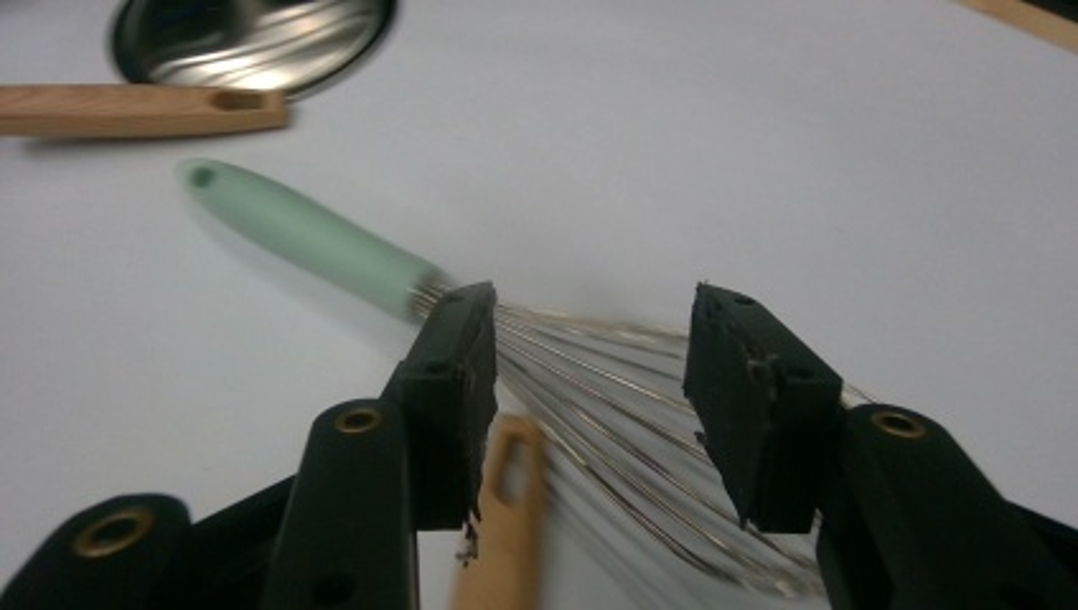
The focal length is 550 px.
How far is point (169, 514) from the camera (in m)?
0.058
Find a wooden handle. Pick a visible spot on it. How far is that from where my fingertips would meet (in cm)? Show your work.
Where the fingertips would meet: at (581, 336), depth ≈ 11.2 cm
Wooden handle: at (62, 110), depth ≈ 22.8 cm
Ahead = object depth - fingertip depth = 22.8 - 11.2 = 11.6 cm
Right of the fingertips ≈ -20.7 cm
Down from the fingertips ≈ -8.7 cm
Distance = sqrt(ahead^2 + right^2 + down^2) = sqrt(11.6^2 + (-20.7)^2 + (-8.7)^2) = 25.3 cm
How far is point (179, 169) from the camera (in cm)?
24.1
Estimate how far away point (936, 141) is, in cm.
24.7
